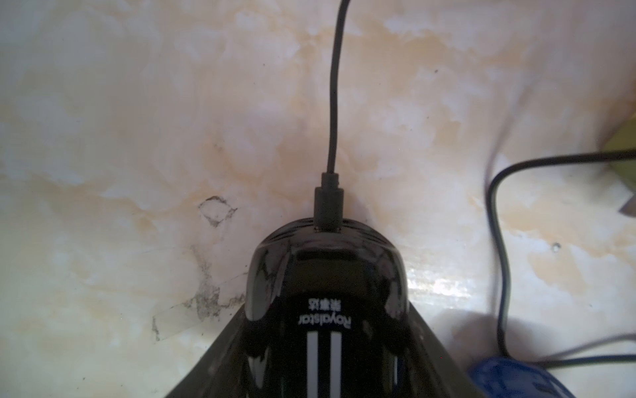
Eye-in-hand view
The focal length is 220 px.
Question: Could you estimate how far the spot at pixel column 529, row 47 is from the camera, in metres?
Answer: The camera is 0.081 m from the spot at pixel column 529, row 47.

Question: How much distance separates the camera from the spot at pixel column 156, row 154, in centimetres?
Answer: Somewhere near 9.0 cm.

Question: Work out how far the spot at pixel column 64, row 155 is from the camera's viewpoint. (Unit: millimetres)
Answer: 91 mm or so.

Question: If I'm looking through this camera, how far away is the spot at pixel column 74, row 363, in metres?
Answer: That's 0.107 m.

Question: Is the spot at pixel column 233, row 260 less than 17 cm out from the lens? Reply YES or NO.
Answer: YES

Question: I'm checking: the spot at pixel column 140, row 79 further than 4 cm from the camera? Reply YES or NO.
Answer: YES

